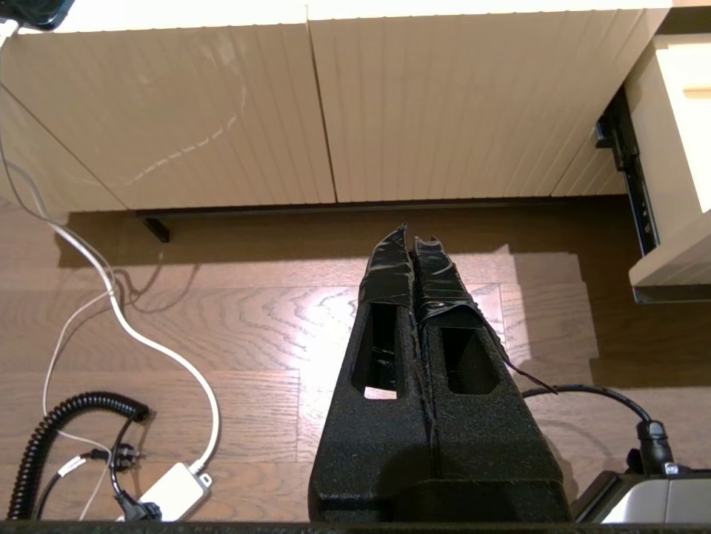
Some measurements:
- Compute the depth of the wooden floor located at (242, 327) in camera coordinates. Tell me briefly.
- Depth: 0.79 m.
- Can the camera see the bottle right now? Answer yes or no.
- No.
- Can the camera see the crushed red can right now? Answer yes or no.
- No.
